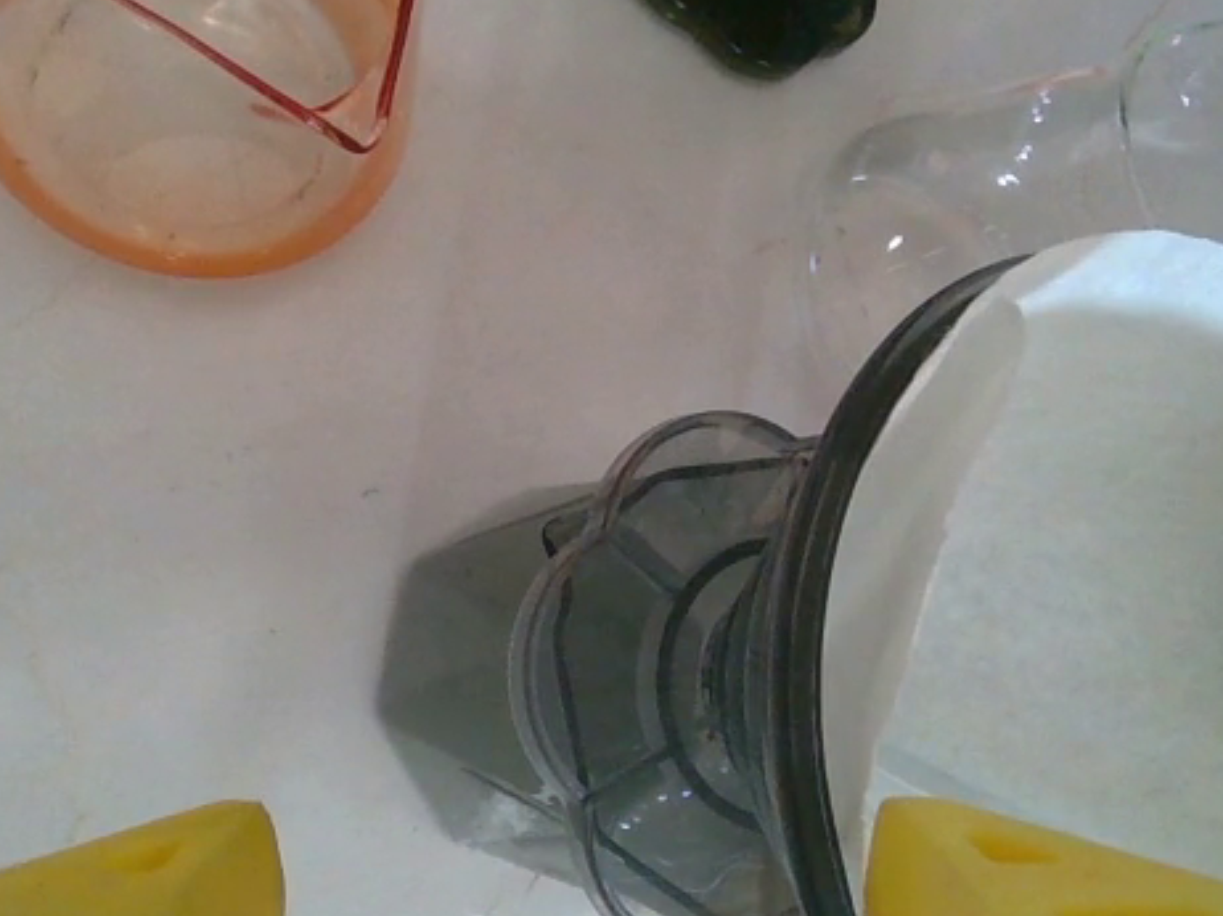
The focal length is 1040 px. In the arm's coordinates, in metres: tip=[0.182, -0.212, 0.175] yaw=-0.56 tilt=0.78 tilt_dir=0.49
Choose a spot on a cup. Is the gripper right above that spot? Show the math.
Cup: pixel (176, 14)
Spot straight below the gripper: (261, 758)
Gap right in the image ~ -0.030 m
Gap up in the image ~ 0.180 m
Image right, in the arm's axes = (cos(yaw), sin(yaw)) = (cos(-0.56), sin(-0.56)) = (0.847, -0.531)
Image up, in the arm's axes = (-sin(yaw), cos(yaw)) = (0.531, 0.847)
Move = gap right * image right + gap up * image up = -0.030 * (0.847, -0.531) + 0.180 * (0.531, 0.847) = (0.070, 0.168) m
Target = tip + move = (0.182, -0.212) + (0.070, 0.168) = (0.252, -0.044) m
Distance to move = sqrt(0.070**2 + 0.168**2) = 0.182 m
Lined up (within 0.02 m)? 0.182 >= 0.02, so no
